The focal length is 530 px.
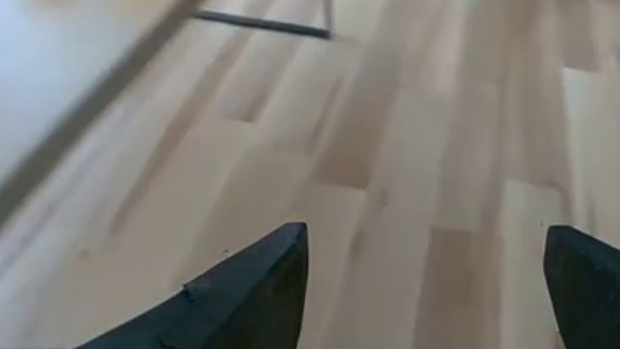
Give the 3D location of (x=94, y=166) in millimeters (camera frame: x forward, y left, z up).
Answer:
(373, 140, 6)

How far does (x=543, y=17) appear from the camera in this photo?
0.48 meters

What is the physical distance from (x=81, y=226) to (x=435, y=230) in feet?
0.70

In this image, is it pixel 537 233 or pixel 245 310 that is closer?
pixel 245 310

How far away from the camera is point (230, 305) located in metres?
0.07

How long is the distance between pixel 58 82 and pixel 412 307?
198 millimetres

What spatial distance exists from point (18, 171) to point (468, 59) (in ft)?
1.19

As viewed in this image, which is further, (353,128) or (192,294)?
(353,128)

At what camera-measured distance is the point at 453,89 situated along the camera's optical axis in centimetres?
41.1

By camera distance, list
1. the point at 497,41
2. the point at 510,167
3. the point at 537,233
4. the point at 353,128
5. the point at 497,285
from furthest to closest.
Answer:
the point at 497,41
the point at 353,128
the point at 510,167
the point at 537,233
the point at 497,285

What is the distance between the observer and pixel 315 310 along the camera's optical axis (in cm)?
29.0

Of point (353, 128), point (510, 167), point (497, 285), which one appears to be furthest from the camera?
point (353, 128)

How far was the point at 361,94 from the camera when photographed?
0.41 m

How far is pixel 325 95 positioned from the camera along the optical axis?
0.41 m

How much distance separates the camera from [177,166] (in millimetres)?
368

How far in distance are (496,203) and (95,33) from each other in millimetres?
244

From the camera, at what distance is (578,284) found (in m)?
0.09

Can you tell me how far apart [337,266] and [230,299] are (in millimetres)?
238

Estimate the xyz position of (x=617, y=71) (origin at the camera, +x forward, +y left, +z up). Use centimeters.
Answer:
(41.7, -26.1, 8.8)

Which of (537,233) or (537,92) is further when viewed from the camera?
(537,92)

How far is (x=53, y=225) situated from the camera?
0.34m

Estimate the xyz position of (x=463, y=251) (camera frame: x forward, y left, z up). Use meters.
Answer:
(0.308, -0.091, -0.046)

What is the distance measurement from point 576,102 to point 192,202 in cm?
29.5
